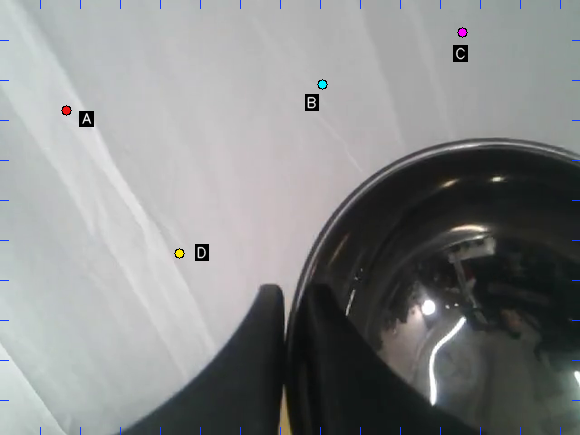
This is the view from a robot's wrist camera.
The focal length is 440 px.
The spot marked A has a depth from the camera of 16.0 in.
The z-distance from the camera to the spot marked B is 14.9 in.
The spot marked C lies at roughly 14.0 in from the camera.
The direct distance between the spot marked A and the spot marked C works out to 13.6 in.
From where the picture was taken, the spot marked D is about 18.7 in away.
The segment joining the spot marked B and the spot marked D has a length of 9.2 in.
